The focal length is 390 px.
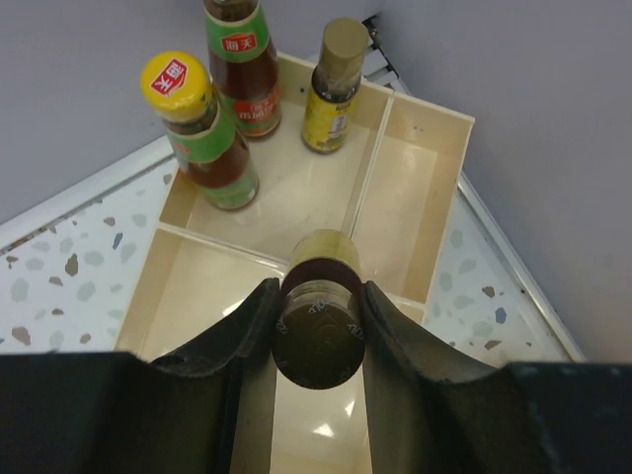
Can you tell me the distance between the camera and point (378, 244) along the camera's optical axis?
384mm

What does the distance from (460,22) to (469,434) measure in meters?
0.381

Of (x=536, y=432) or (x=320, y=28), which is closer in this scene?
(x=536, y=432)

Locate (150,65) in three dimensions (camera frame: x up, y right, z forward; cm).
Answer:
(8.7, -8.5, 19.0)

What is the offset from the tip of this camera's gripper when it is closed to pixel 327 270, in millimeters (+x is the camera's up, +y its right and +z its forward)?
(8, 3, -14)

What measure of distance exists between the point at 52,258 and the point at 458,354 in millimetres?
398

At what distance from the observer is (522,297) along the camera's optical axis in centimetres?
41.7

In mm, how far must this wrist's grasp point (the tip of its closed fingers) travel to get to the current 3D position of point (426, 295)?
184

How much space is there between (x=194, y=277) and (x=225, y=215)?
0.216 ft

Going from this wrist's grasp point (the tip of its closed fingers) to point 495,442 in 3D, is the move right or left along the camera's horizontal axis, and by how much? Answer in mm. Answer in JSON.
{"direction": "right", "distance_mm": 16}

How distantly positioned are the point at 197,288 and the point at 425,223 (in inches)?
8.88

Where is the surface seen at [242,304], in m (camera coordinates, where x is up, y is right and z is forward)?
(-0.018, -0.024, 0.115)

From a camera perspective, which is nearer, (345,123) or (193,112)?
(193,112)

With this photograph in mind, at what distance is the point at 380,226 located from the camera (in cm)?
38.7

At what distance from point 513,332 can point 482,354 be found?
0.133 feet

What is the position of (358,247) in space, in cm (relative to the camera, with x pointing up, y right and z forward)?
(-0.4, 3.4, 38.2)

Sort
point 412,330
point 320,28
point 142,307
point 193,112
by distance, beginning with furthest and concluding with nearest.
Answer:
1. point 320,28
2. point 142,307
3. point 193,112
4. point 412,330

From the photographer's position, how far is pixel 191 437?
4.7 centimetres

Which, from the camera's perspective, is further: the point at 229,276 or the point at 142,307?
the point at 229,276

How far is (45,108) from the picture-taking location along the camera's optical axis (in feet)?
0.896

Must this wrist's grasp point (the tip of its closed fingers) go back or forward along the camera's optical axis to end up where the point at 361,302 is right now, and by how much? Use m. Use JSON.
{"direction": "back", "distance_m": 0.029}

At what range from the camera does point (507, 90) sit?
331 mm

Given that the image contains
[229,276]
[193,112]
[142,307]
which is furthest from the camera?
[229,276]

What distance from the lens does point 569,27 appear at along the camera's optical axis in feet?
0.842

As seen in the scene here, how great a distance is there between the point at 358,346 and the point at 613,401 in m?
0.076

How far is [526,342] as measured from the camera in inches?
15.35

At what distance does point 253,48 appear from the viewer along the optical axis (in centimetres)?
25.5
